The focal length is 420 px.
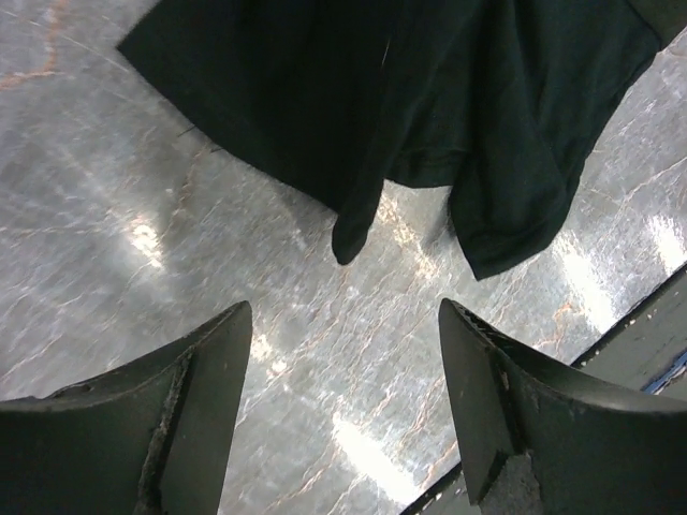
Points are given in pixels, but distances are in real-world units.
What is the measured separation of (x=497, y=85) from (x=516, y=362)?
141 millimetres

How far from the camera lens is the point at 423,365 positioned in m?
0.236

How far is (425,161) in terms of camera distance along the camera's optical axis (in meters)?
0.201

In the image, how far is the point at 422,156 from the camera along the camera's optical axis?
200mm

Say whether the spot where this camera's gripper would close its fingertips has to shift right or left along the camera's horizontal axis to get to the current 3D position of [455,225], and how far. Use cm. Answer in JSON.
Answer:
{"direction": "right", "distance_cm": 5.6}

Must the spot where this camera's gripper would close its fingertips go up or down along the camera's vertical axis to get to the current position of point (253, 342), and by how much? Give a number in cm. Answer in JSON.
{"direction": "down", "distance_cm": 2.2}

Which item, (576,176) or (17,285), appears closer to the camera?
(17,285)

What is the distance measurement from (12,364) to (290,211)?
132mm

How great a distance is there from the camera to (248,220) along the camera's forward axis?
18.8 centimetres

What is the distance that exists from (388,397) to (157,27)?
20.5cm

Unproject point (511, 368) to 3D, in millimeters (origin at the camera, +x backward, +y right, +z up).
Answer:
(-87, 34, -23)

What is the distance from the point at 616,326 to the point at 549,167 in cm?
14.5

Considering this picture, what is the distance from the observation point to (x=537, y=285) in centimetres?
24.7

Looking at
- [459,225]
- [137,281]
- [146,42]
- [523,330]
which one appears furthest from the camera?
[523,330]

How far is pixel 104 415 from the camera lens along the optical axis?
0.198 ft

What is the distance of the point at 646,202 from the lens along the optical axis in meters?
0.258

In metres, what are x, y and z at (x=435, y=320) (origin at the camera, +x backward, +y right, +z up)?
(-0.231, 0.047, -0.034)

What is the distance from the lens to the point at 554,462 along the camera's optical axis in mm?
66

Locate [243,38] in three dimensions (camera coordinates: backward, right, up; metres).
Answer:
(-0.168, -0.043, 0.089)

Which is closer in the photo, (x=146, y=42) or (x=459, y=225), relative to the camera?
(x=146, y=42)

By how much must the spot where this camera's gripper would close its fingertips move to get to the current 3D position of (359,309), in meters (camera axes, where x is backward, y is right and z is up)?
(-0.066, 0.007, -0.007)

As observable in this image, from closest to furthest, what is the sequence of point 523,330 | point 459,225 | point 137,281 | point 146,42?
point 146,42, point 137,281, point 459,225, point 523,330

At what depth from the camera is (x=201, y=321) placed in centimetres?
19.3

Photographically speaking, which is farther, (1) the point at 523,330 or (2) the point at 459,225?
(1) the point at 523,330

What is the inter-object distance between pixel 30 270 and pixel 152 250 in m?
0.047

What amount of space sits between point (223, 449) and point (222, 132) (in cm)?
12.2

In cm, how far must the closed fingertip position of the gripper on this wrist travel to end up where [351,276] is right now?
6.1
